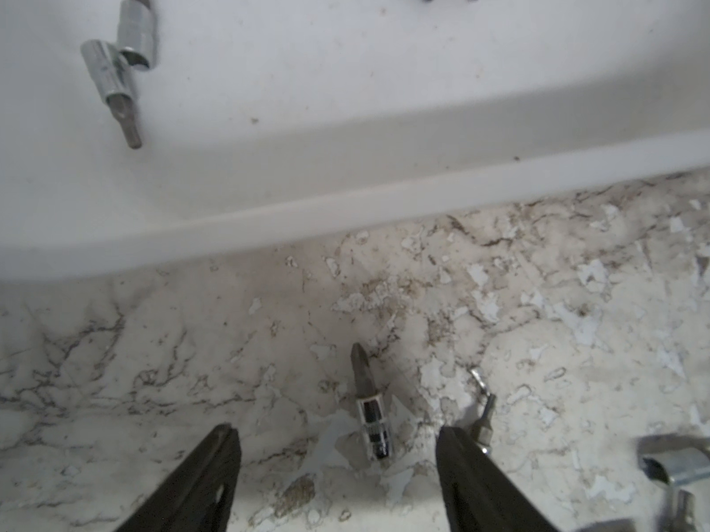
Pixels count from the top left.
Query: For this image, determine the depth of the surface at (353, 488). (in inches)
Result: around 4.3 inches
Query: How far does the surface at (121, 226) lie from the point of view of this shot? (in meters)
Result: around 0.104 meters
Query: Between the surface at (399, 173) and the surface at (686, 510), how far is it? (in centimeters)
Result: around 15.9 centimeters
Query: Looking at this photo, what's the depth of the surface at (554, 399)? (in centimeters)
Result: around 11.8 centimeters
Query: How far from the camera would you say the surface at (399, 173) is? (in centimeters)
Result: around 11.3 centimeters
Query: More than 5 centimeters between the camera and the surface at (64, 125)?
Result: yep
